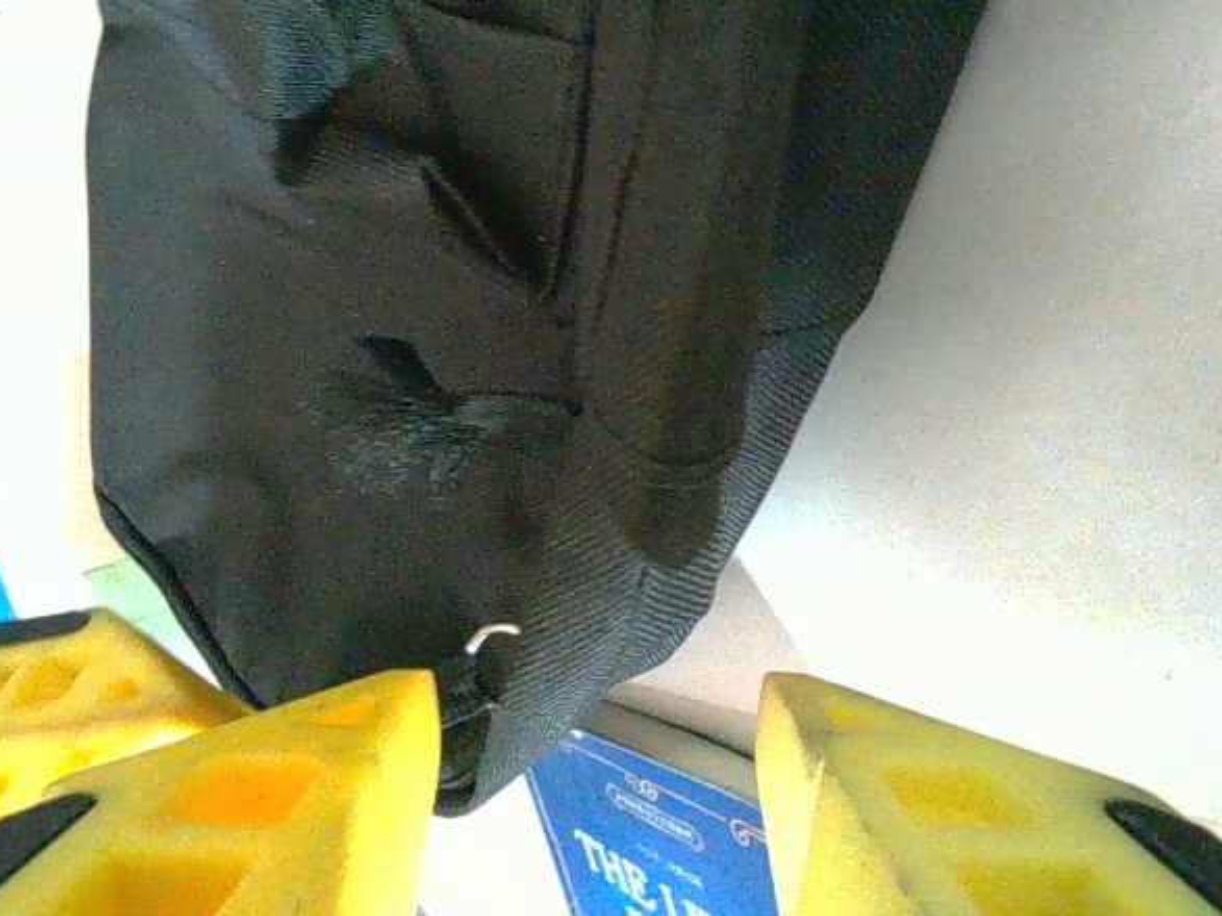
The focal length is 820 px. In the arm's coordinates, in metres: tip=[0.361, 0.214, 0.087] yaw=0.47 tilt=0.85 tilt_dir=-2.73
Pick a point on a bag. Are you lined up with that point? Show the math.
Bag: at (496, 219)
Where the gripper would land if lowered straight down: (923, 501)
Offset right in the picture ≈ -0.091 m
Offset up in the picture ≈ 0.036 m
Picture right, in the arm's axes = (cos(yaw), sin(yaw)) = (cos(0.47), sin(0.47)) = (0.892, 0.453)
Picture up, in the arm's axes = (-sin(yaw), cos(yaw)) = (-0.453, 0.892)
Move = offset right · picture right + offset up · picture up = -0.091 · (0.892, 0.453) + 0.036 · (-0.453, 0.892) = (-0.097, -0.009) m
Target = tip + move = (0.361, 0.214) + (-0.097, -0.009) = (0.264, 0.205) m
Length of the move = √((-0.097)² + (-0.009)²) = 0.097 m
Lined up (within 0.02 m)? 0.097 ≥ 0.02, so no
